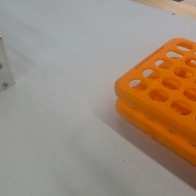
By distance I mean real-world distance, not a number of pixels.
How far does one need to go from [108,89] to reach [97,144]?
8.3 centimetres

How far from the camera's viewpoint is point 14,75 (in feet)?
1.013

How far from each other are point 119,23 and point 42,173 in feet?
1.003

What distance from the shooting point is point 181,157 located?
21.4 centimetres

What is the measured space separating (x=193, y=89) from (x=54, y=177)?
0.504 feet

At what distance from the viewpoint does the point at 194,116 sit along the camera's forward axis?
197mm

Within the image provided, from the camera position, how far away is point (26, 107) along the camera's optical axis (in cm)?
26.7

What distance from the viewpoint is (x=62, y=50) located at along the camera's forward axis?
0.353 m

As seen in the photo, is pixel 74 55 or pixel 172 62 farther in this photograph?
pixel 74 55

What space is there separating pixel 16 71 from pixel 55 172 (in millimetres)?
172

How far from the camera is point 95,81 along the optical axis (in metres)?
0.301

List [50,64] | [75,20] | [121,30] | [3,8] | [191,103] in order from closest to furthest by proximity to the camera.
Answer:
[191,103]
[50,64]
[121,30]
[75,20]
[3,8]

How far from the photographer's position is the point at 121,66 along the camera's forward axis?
324 millimetres

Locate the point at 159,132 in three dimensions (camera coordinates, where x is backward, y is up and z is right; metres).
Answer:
(-0.214, -0.031, 0.055)

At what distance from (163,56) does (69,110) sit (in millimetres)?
123

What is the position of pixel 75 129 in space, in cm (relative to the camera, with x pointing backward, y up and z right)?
(-24.6, -3.4, -2.5)

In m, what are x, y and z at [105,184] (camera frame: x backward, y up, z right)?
(-0.203, -0.077, 0.006)

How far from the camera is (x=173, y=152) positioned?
0.228 metres

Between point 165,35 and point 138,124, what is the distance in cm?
21.1

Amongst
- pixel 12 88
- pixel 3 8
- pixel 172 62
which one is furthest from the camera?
pixel 3 8

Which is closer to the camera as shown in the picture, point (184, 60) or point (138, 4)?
point (184, 60)

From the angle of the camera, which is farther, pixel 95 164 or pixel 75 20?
pixel 75 20

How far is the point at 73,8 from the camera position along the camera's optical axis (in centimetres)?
46.0
